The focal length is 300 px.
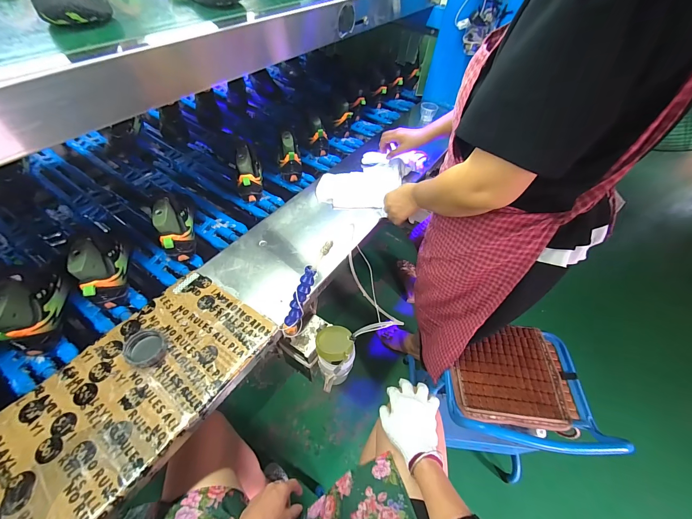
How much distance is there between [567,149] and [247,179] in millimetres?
650

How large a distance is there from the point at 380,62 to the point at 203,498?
1496 millimetres

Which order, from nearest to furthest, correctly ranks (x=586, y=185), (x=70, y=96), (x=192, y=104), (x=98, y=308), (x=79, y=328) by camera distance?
1. (x=70, y=96)
2. (x=586, y=185)
3. (x=98, y=308)
4. (x=79, y=328)
5. (x=192, y=104)

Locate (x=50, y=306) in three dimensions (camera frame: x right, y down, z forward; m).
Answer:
(-0.540, 0.086, 0.544)

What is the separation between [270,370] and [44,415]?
0.785 meters

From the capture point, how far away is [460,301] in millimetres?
746

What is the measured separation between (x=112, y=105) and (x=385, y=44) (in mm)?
1144

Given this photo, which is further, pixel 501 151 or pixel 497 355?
pixel 497 355

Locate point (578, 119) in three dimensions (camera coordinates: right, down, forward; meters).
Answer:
(0.282, -0.171, 0.362)

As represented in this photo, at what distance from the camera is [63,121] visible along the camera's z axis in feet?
1.286

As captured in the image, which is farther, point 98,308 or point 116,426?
point 98,308

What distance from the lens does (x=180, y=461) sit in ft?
1.806

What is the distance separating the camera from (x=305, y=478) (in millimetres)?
1012

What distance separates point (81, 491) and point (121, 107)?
546 mm

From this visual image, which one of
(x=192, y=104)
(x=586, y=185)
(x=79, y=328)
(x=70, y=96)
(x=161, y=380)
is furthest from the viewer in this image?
(x=192, y=104)

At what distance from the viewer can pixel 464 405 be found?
74.6 centimetres

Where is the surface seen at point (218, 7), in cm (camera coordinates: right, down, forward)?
(-24.3, -48.0, 56.6)

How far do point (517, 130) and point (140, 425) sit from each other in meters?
0.686

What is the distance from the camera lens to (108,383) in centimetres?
49.3

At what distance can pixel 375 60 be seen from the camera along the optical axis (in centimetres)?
126.5

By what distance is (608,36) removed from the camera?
0.305 m

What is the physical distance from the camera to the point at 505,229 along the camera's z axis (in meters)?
0.544
